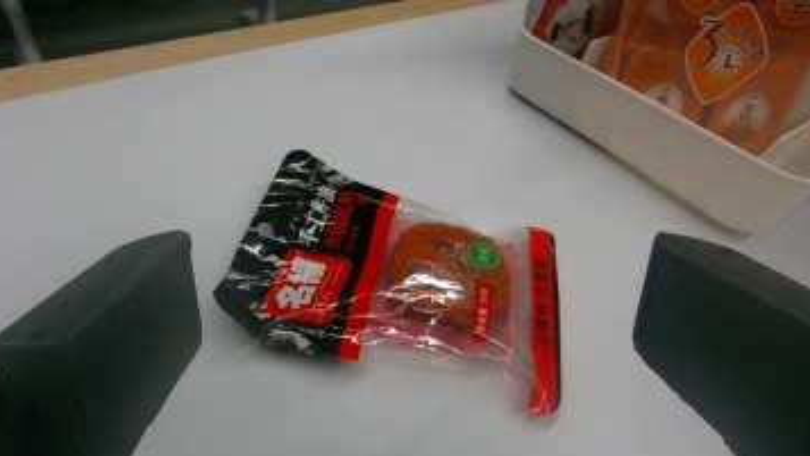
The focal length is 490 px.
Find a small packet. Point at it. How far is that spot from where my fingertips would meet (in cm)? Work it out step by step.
Where the fingertips would meet: at (407, 251), depth ≈ 10.8 cm
Small packet: at (359, 271), depth ≈ 23.2 cm
Ahead = object depth − fingertip depth = 23.2 − 10.8 = 12.4 cm
Right of the fingertips ≈ -1.7 cm
Down from the fingertips ≈ 0.4 cm
Distance = √(ahead² + right² + down²) = √(12.4² + (-1.7)² + 0.4²) = 12.5 cm
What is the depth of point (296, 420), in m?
0.195
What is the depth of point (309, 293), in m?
0.221
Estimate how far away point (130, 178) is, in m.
0.270
